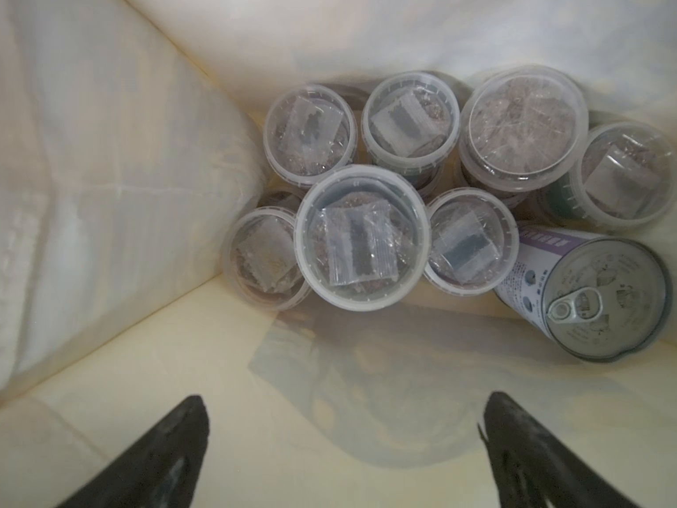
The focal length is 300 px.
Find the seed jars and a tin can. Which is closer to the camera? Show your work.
Seed jars: pixel (361, 239), depth ≈ 15.3 cm
Tin can: pixel (600, 295), depth ≈ 18.0 cm
Comparison: 15.3 < 18.0
Closer: seed jars
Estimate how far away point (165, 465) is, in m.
0.075
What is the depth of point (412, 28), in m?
0.160
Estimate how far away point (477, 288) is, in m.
0.198
